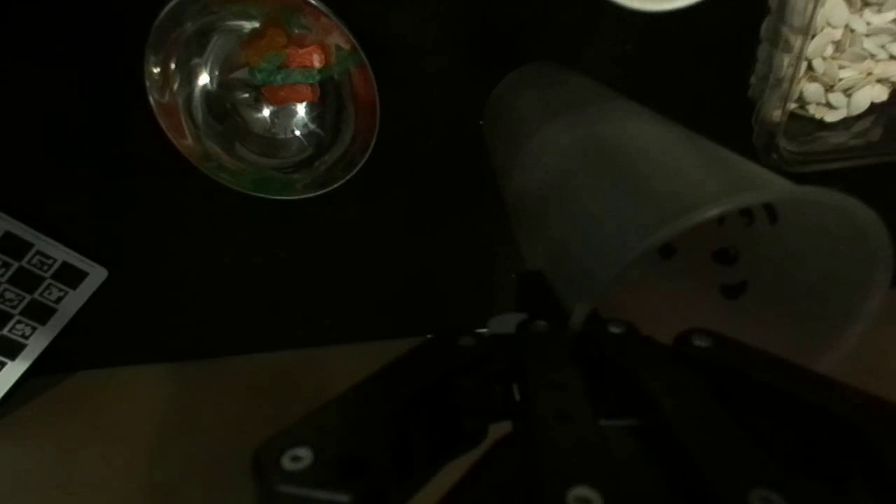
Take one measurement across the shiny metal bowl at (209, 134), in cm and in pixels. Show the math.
True size ≈ 12.2 cm
Edge pixels: (149, 99), (378, 99)
Size in pixels = 378 - 149 = 229 px
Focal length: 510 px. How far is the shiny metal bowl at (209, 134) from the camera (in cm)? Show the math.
Distance from the camera = focal length * true size / size in pixels = 510 * 12.2 / 229 = 27.2 cm
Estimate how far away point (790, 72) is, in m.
0.315
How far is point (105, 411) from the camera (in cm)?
45.2
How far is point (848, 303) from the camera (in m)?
0.154
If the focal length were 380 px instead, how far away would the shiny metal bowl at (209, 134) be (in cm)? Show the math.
Distance from the camera = focal length * true size / size in pixels = 380 * 12.2 / 229 = 20.2 cm
